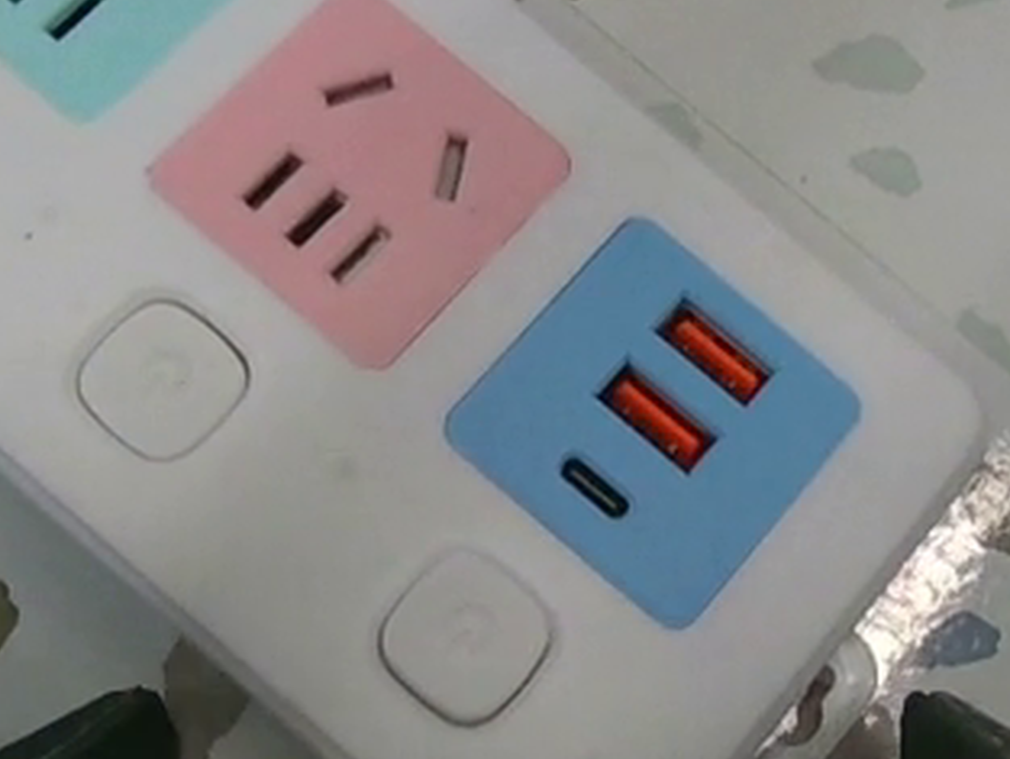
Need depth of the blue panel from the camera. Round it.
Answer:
14 cm
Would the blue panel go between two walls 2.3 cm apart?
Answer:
no
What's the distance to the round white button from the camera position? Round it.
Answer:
13 cm
